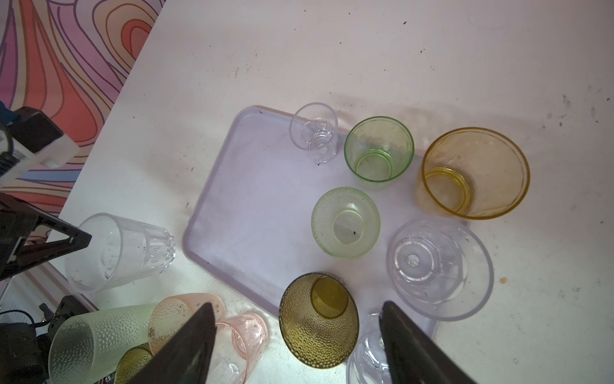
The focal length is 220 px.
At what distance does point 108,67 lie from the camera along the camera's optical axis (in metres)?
0.542

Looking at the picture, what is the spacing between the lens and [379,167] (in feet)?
1.011

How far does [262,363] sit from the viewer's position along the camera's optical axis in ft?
0.994

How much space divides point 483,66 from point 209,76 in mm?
473

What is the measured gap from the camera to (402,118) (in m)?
0.319

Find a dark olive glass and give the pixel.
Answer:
(318, 319)

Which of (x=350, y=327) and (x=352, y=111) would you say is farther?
(x=352, y=111)

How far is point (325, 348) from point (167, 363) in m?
0.200

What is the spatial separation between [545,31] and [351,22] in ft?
0.870

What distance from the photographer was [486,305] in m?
0.247

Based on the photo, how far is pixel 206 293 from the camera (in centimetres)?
32.9

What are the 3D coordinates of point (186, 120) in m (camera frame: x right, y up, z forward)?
(-0.221, 0.135, 0.442)

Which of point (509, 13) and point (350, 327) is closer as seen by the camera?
point (350, 327)

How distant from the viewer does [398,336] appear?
0.078 meters

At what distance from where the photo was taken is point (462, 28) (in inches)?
12.74

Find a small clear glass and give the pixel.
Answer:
(314,133)

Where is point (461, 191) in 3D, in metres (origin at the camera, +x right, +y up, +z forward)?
(0.211, 0.000, 0.273)

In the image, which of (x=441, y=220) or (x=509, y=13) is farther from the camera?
(x=509, y=13)
